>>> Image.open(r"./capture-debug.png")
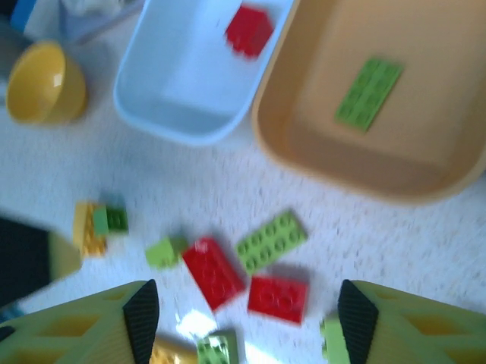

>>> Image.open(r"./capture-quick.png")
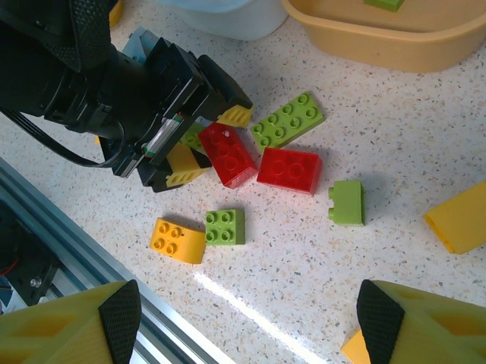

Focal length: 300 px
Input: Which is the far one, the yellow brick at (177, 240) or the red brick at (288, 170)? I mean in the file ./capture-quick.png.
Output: I'd go with the yellow brick.
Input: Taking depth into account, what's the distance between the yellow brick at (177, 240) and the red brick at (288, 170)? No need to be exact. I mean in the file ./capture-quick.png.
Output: Roughly 5 in in a straight line.
